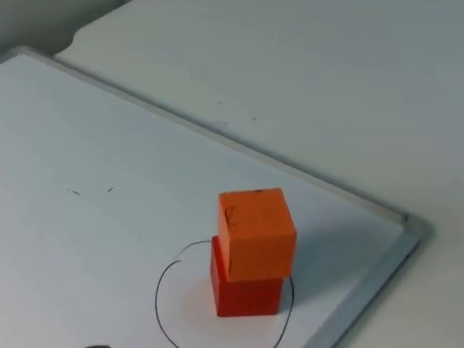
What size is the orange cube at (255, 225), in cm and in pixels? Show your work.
True size ≈ 6.9 cm
Opposite edges: (253, 191), (260, 279)
Apparent size = √((260 − 253)² + (279 − 191)²) = 88 px
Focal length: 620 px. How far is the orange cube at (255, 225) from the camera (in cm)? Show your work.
Distance = focal length × true size ÷ apparent size = 620 × 6.9 ÷ 88 = 48.6 cm
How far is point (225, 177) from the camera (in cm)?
65.9
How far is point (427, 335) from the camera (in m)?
0.510
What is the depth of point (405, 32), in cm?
87.3
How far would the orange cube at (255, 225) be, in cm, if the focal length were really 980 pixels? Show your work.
Distance = focal length × true size ÷ apparent size = 980 × 6.9 ÷ 88 = 76.8 cm
